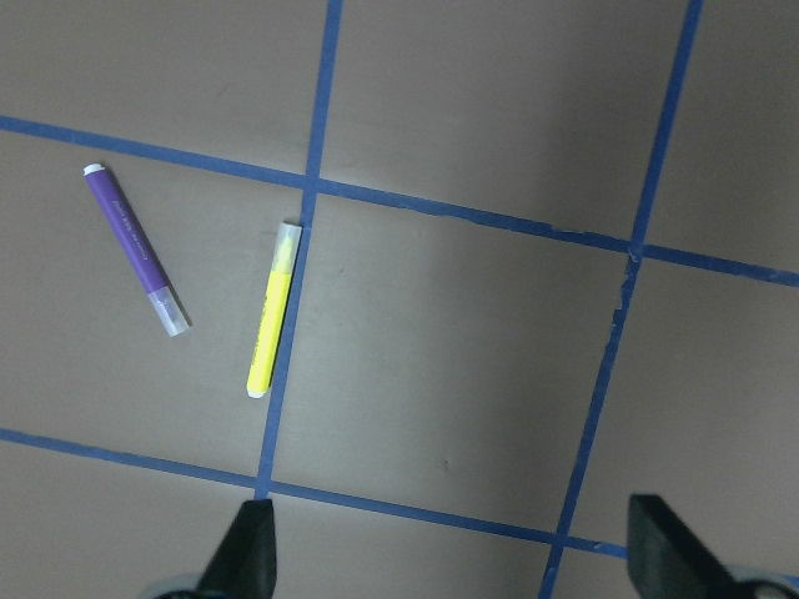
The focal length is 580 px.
In the pointing direction, the distance still to close between the jaws and the purple pen at 115,206 is 25.9 centimetres.
The left-right offset of the purple pen at 115,206 with respect to the end effector is 21.7 centimetres left.
In the camera picture, the vertical way to aim at the purple pen at 115,206 is up.
